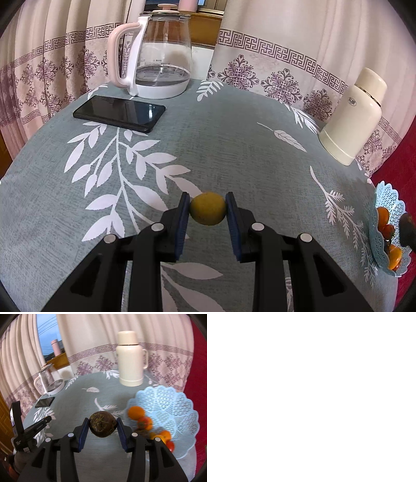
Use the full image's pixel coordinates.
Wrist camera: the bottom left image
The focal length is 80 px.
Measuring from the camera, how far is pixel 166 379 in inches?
21.14

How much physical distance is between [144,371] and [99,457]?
1.613 ft

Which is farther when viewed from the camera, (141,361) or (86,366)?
(86,366)

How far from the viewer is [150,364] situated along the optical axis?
1.548 feet

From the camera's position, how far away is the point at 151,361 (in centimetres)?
43.6

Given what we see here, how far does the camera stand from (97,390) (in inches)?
14.26

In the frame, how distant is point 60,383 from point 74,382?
0.099m

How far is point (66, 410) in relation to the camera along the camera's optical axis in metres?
0.307

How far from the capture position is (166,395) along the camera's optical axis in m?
0.195

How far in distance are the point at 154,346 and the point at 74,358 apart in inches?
22.21

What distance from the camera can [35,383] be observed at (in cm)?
35.0

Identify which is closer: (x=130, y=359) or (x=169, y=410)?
(x=169, y=410)

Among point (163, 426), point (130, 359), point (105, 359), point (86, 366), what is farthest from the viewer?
point (86, 366)

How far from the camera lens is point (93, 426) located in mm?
107

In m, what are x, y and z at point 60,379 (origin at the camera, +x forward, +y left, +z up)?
(0.476, 0.289, 0.132)

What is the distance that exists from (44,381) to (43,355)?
42.6cm

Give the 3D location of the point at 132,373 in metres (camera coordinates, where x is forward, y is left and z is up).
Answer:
(0.308, -0.125, 0.107)

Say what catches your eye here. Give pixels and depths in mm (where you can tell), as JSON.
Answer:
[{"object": "pale blue lace basket", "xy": [174, 404]}, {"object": "dark brown fruit", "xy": [103, 425], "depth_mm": 103}]
